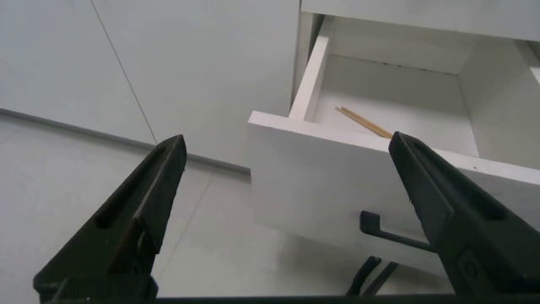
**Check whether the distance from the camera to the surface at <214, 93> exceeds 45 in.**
no

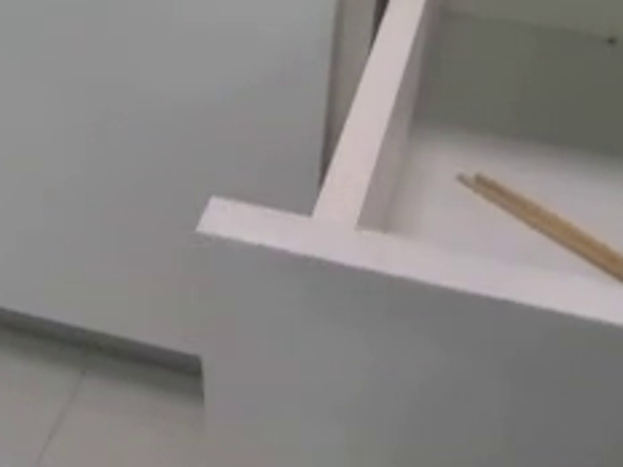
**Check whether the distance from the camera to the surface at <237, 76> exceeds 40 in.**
no

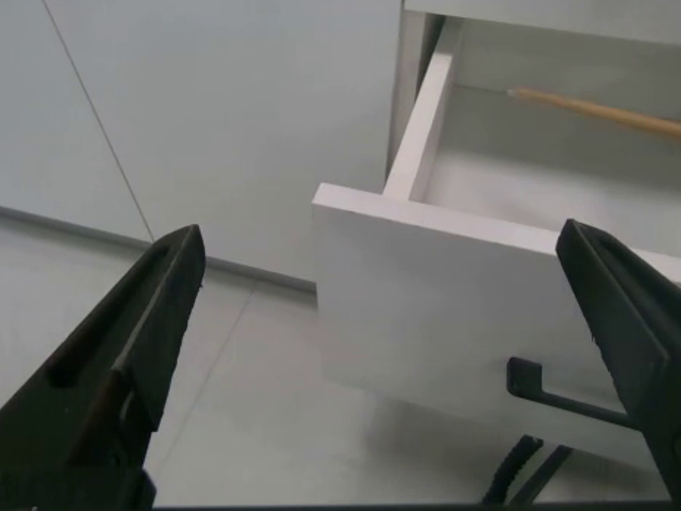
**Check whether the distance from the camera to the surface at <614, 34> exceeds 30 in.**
no

